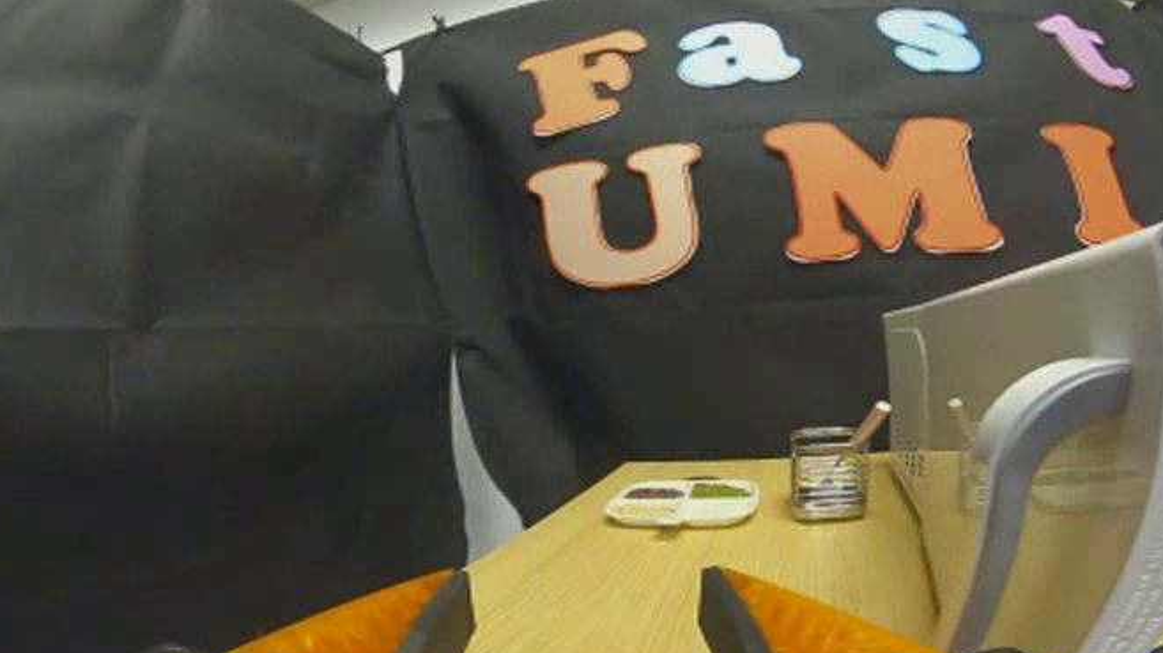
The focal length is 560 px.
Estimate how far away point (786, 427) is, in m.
0.94
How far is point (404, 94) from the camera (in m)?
1.33
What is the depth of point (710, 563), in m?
0.45
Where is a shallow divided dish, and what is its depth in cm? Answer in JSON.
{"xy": [682, 499], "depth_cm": 62.5}
